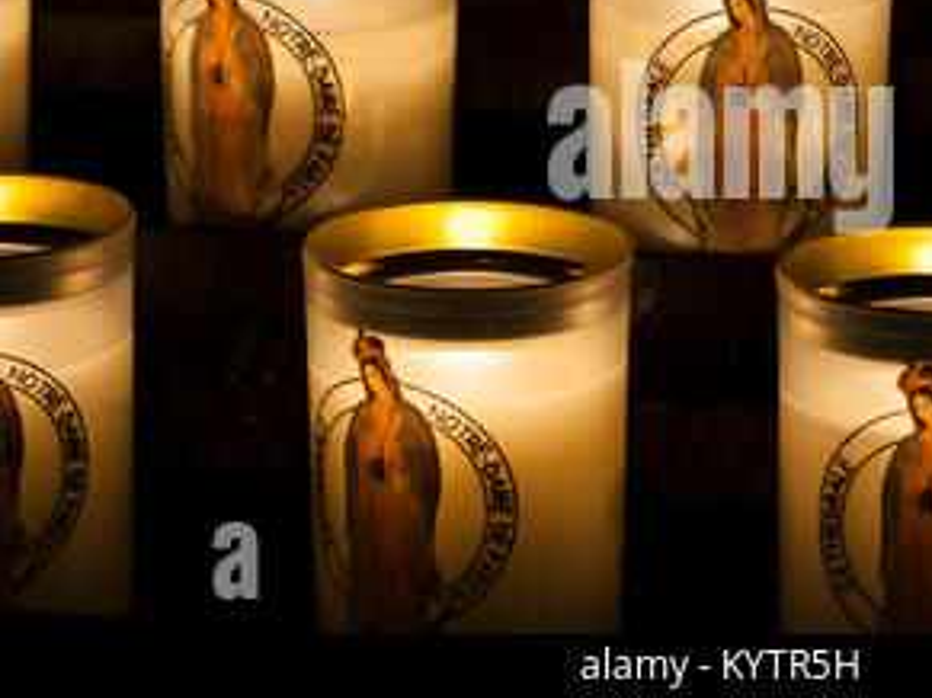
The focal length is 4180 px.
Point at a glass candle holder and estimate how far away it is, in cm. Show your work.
Location: (469, 417)
Edges: (466, 203), (469, 632)
Apparent size = sqrt((469 - 466)^2 + (632 - 203)^2) = 429 px
Actual size: about 8.4 cm
Depth = focal length * actual size / apparent size = 4180 * 8.4 / 429 = 81.8 cm
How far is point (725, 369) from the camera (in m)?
0.906
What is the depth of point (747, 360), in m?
0.904
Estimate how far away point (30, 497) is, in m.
0.836
